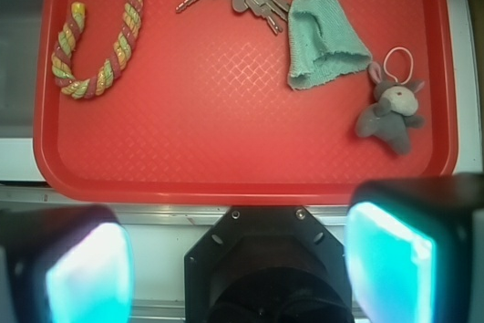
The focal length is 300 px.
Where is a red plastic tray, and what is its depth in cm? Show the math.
Pixel: (238, 161)
Endpoints: (40, 55), (450, 55)
Apparent size = 450 - 40 = 410 px
True size: about 40.2 cm
Distance = focal length * true size / apparent size = 300 * 40.2 / 410 = 29.4 cm
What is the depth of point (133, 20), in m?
0.282
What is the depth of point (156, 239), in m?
0.285
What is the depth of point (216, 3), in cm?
30.0
